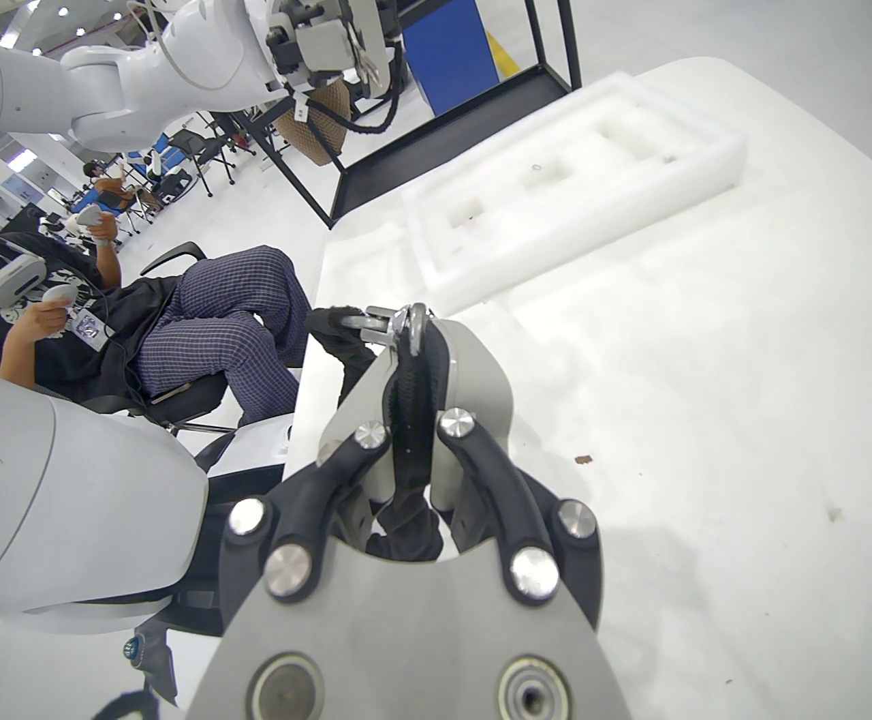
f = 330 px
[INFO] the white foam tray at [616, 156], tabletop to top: 5.2 cm.
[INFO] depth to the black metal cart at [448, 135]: 96.6 cm.
